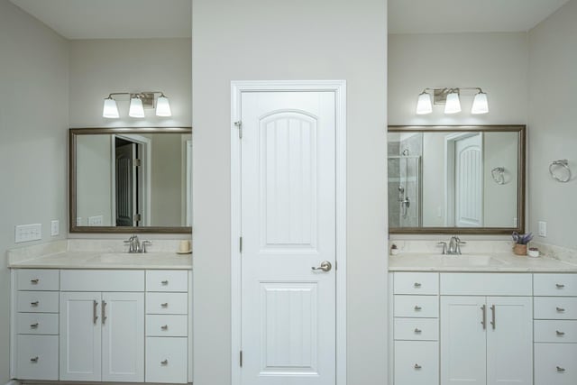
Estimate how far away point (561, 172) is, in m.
2.541
